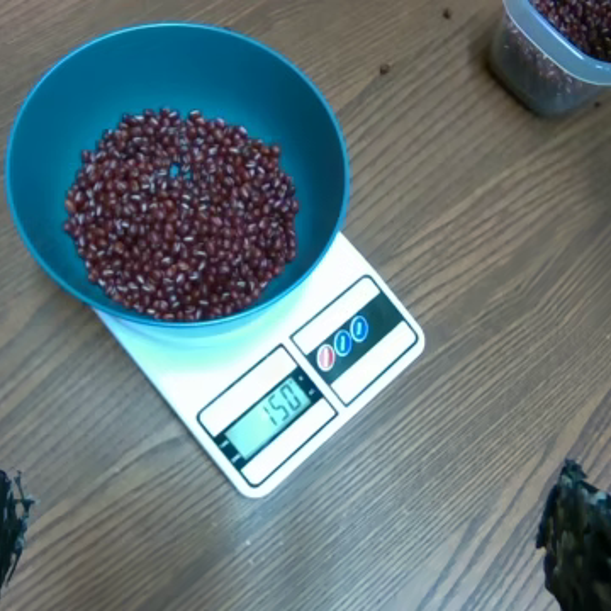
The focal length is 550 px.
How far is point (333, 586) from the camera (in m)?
0.321
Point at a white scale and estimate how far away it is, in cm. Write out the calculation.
Pixel: (269, 381)
Opposite edges: (174, 409), (364, 258)
Apparent size = sqrt((364 - 174)^2 + (409 - 258)^2) = 243 px
Real size: about 15.1 cm
Depth = focal length * real size / apparent size = 550 * 15.1 / 243 = 34.2 cm
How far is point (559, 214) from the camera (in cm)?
41.4
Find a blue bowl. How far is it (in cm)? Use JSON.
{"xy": [185, 67], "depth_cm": 31.1}
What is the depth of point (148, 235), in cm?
30.5
